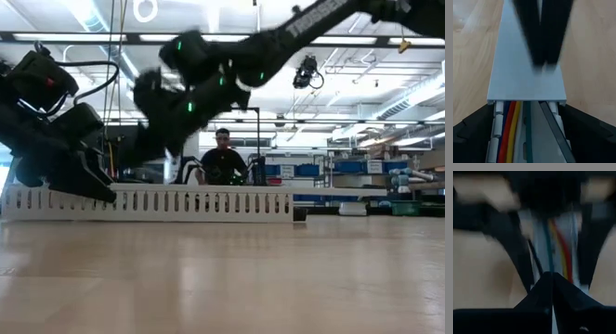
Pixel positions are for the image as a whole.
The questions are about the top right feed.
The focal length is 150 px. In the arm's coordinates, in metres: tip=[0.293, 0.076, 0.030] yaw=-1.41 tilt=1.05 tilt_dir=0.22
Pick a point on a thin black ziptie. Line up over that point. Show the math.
Thin black ziptie: pixel (556, 129)
Going straight down, the gripper lands at: (527, 108)
Error right in the picture: about 0.016 m
Error up in the picture: about -0.022 m
Picture right, in the arm's axes = (cos(yaw), sin(yaw)) = (cos(-1.41), sin(-1.41)) = (0.160, -0.987)
Picture up, in the arm's axes = (-sin(yaw), cos(yaw)) = (0.987, 0.160)
Move = error right * picture right + error up * picture up = 0.016 * (0.160, -0.987) + (-0.022) * (0.987, 0.160) = (-0.019, -0.019) m
Goal = tip + move = (0.293, 0.076) + (-0.019, -0.019) = (0.274, 0.057) m
Length of the move = sqrt((-0.019)^2 + (-0.019)^2) = 0.027 m
Lined up before moving (within 0.02 m)? 0.027 >= 0.02, so no
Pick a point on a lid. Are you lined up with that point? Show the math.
Lid: pixel (526, 67)
Going straight down, the gripper lands at: (527, 108)
Error right in the picture: about 0.001 m
Error up in the picture: about 0.022 m
Picture right, in the arm's axes = (cos(yaw), sin(yaw)) = (cos(-1.41), sin(-1.41)) = (0.160, -0.987)
Picture up, in the arm's axes = (-sin(yaw), cos(yaw)) = (0.987, 0.160)
Move = error right * picture right + error up * picture up = 0.001 * (0.160, -0.987) + 0.022 * (0.987, 0.160) = (0.022, 0.003) m
Goal = tip + move = (0.293, 0.076) + (0.022, 0.003) = (0.315, 0.079) m
Length of the move = sqrt(0.022^2 + 0.003^2) = 0.022 m
Lined up (within 0.02 m)? 0.022 >= 0.02, so no
